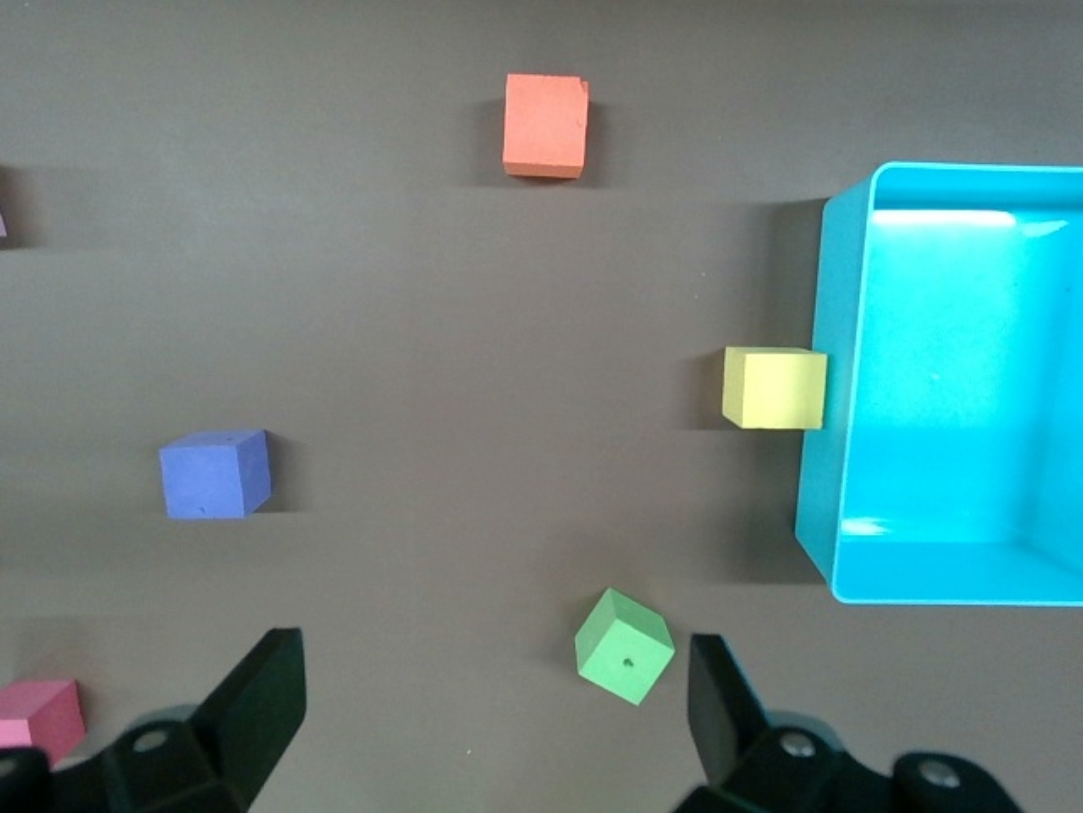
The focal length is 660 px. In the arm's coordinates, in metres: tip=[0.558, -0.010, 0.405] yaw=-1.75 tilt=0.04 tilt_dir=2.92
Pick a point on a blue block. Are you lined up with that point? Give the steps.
Blue block: pixel (215, 473)
Going straight down, the gripper lands at: (529, 406)
Offset right in the image ≈ -0.248 m
Offset up in the image ≈ -0.042 m
Image right, in the arm's axes = (cos(yaw), sin(yaw)) = (cos(-1.75), sin(-1.75)) = (-0.178, -0.984)
Image up, in the arm's axes = (-sin(yaw), cos(yaw)) = (0.984, -0.178)
Move = offset right · image right + offset up · image up = -0.248 · (-0.178, -0.984) + (-0.042) · (0.984, -0.178) = (0.003, 0.252) m
Target = tip + move = (0.558, -0.010) + (0.003, 0.252) = (0.561, 0.242) m
Distance to move = √(0.003² + 0.252²) = 0.252 m
Lined up (within 0.02 m)? 0.252 ≥ 0.02, so no
